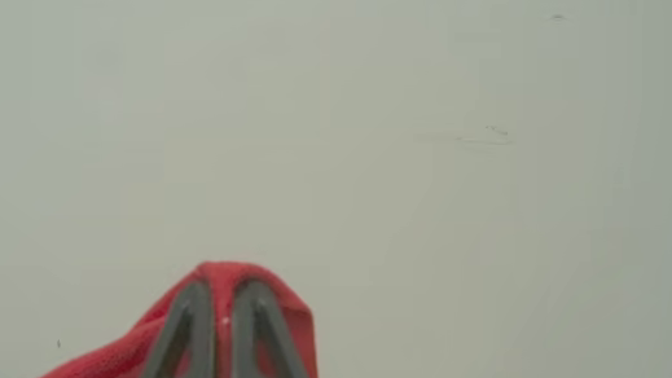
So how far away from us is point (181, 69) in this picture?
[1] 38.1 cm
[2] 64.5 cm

[2] 64.5 cm

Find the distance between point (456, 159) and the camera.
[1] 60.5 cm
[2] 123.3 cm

[1] 60.5 cm

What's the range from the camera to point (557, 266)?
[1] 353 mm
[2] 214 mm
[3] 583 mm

[3] 583 mm

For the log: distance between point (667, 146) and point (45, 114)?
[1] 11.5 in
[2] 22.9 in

[2] 22.9 in

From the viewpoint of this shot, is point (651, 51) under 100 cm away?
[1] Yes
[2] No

[1] Yes

